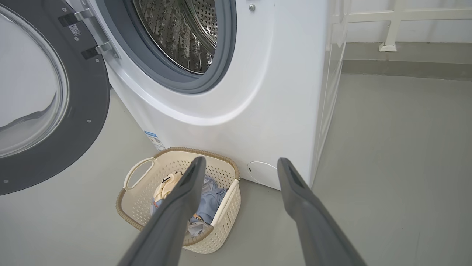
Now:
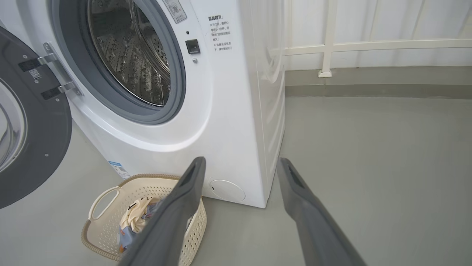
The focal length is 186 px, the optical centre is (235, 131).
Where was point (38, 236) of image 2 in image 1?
[79, 197]
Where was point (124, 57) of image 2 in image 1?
[162, 18]
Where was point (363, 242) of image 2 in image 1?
[428, 253]
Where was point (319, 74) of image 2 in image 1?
[381, 48]
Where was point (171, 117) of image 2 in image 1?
[212, 85]
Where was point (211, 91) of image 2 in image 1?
[267, 51]
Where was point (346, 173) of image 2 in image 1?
[411, 168]
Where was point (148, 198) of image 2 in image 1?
[182, 173]
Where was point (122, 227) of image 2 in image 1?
[155, 200]
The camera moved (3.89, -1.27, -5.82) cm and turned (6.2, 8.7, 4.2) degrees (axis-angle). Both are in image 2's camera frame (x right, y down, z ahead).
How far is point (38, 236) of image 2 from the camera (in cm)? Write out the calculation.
In image 1: (79, 197)
Lens distortion: too large to triangulate
Depth ≈ 55.5 cm
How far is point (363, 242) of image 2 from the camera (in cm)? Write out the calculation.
In image 1: (428, 253)
Lens distortion: too large to triangulate
Depth ≈ 40.4 cm
